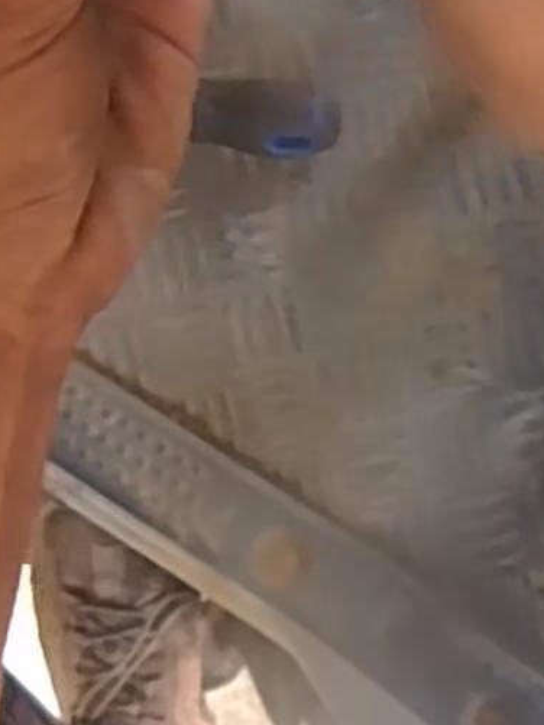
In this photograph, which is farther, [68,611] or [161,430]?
[68,611]

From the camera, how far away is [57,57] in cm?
20.4

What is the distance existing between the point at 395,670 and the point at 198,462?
0.113 metres

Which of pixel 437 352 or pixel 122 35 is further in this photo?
pixel 437 352

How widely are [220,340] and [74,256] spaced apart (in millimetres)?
241

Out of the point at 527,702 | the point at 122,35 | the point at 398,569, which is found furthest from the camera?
the point at 398,569

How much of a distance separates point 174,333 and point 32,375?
237 mm

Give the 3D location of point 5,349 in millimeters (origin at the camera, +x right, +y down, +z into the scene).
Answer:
(-58, -3, 246)

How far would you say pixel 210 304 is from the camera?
0.484 metres

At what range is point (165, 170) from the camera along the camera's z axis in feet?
0.842

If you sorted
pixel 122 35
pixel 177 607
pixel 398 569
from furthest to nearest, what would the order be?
pixel 177 607, pixel 398 569, pixel 122 35

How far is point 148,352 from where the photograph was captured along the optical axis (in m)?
0.492

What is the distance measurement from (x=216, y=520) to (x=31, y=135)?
29.4cm

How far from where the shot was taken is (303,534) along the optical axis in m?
0.485

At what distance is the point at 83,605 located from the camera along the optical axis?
0.701 meters

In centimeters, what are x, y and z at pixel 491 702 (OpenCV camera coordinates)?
(7.8, 12.1, 42.7)

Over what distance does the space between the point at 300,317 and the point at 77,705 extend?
33.9 centimetres

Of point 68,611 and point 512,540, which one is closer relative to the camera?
point 512,540

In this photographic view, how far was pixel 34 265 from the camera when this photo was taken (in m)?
0.236

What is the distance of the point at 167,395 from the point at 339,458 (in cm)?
7.8

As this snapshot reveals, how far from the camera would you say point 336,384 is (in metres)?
0.484

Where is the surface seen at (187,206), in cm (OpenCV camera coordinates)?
(-3.6, -6.7, 48.3)

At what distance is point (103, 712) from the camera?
0.687m
